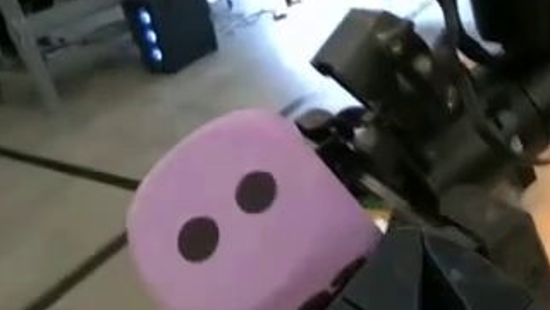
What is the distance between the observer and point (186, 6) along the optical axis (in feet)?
12.875

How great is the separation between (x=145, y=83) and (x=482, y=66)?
146.13 inches

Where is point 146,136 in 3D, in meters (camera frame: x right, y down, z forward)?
(-0.658, -0.095, 3.097)

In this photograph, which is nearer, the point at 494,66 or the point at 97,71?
the point at 494,66

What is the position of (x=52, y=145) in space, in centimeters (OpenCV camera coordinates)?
(-116.8, -5.0, 321.8)

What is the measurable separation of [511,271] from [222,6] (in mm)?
5045

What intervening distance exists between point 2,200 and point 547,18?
289.9 cm

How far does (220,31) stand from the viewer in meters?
4.545

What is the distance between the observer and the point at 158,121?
10.605 feet

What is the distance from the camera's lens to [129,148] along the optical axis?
3.007 meters

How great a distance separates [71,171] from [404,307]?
2989 millimetres

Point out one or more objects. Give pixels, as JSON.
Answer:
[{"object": "die", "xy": [255, 241]}]

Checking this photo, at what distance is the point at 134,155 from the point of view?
2912 mm

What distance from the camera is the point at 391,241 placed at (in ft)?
0.311

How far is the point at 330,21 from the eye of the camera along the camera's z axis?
168.59 inches

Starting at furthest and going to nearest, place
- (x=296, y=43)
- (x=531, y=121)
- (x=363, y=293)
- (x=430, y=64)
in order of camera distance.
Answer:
(x=296, y=43), (x=531, y=121), (x=430, y=64), (x=363, y=293)

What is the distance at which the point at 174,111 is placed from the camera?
10.966 feet

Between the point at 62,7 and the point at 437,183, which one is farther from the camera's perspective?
the point at 62,7
